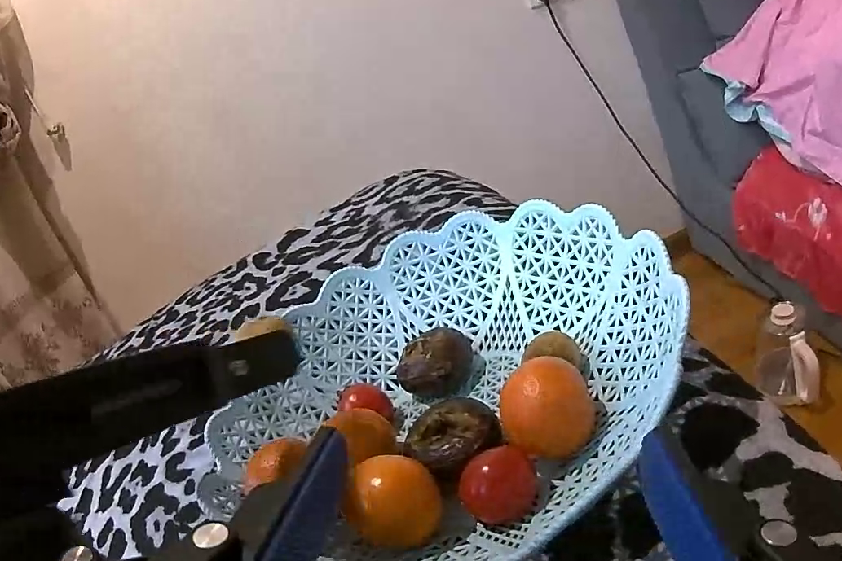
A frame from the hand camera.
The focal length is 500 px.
(1) In terms of the image's left and right, which way does the pale blue lattice plastic basket located at (502,282) go to reach the white handle?
Solution: right
(2) The larger orange located at (547,410) doesn't move. Which direction in the frame, up or down, does the pale blue lattice plastic basket located at (502,282) have to travel to reach it?
Solution: down
(3) In this photo, with respect to the white handle, does the larger orange located at (547,410) appear left or right?
Solution: left
(4) Suppose the pale blue lattice plastic basket located at (502,282) doesn't move. Would the white handle have to travel farther from the camera or closer to the camera to reach it?
Solution: closer
(5) Does the larger orange located at (547,410) measure over 0.02 meters across?
Solution: yes
